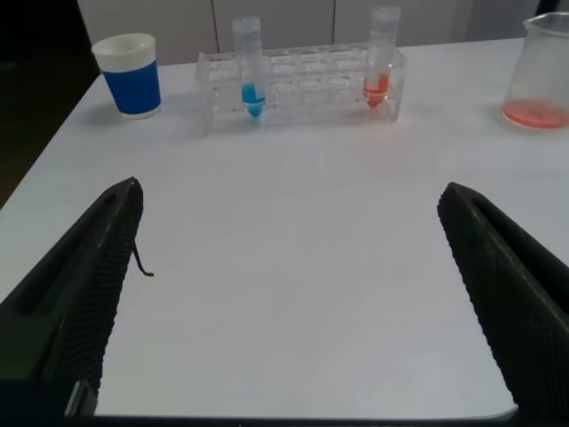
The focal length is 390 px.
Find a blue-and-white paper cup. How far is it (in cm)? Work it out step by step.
Location: (124, 52)
Opposite edges: (122, 35), (131, 118)
Apparent span = √((131 − 122)² + (118 − 35)²) = 83 px
Real span ≈ 10.7 cm
Depth = focal length × real span ÷ apparent span = 390 × 10.7 ÷ 83 = 50.3 cm
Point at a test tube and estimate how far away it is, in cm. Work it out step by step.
Location: (245, 26)
Opposite edges: (245, 17), (252, 116)
Apparent span = √((252 − 245)² + (116 − 17)²) = 99 px
Real span ≈ 11.0 cm
Depth = focal length × real span ÷ apparent span = 390 × 11.0 ÷ 99 = 43.3 cm
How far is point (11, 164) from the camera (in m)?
1.928
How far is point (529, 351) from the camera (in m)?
0.077
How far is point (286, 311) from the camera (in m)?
0.285
